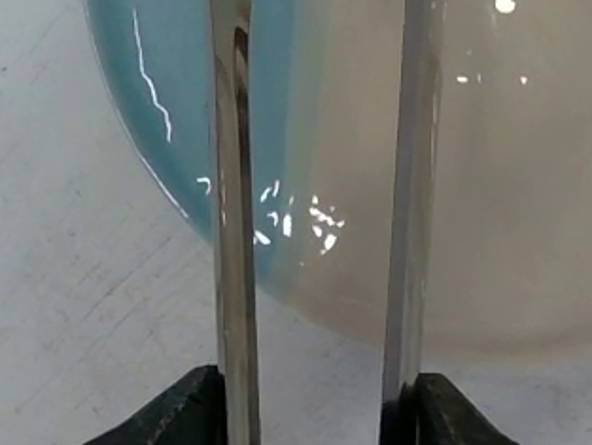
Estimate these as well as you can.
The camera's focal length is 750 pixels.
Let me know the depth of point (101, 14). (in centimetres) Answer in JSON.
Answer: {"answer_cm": 21.9}
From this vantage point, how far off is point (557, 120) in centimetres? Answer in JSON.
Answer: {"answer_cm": 18.7}
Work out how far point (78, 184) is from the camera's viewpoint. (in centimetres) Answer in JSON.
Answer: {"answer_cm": 25.1}
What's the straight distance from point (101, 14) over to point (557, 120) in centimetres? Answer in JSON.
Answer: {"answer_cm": 12.9}
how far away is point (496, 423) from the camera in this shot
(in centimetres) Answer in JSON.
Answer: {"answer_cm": 22.0}
